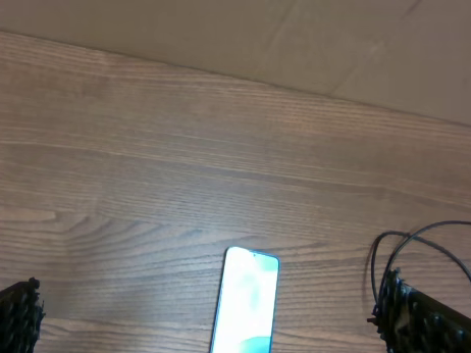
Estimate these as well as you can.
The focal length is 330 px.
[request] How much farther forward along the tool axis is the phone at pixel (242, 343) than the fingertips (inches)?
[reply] 8.2 inches along the approach axis.
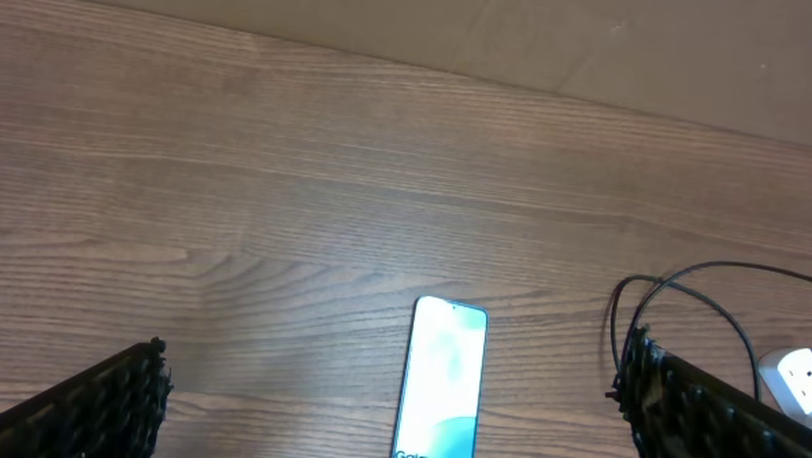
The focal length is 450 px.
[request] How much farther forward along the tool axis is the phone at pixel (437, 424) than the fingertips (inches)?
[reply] 8.2 inches along the approach axis.
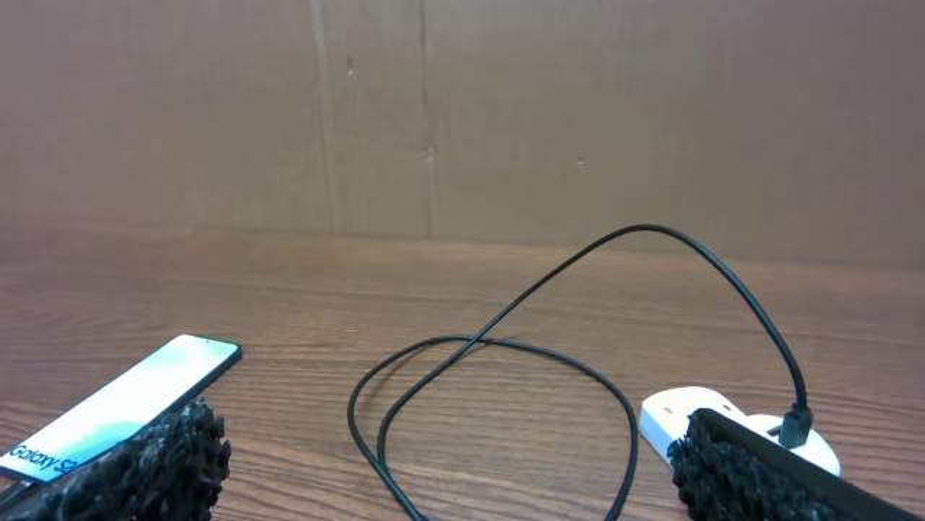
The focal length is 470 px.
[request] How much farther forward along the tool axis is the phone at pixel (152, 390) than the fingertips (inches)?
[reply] 8.7 inches along the approach axis.
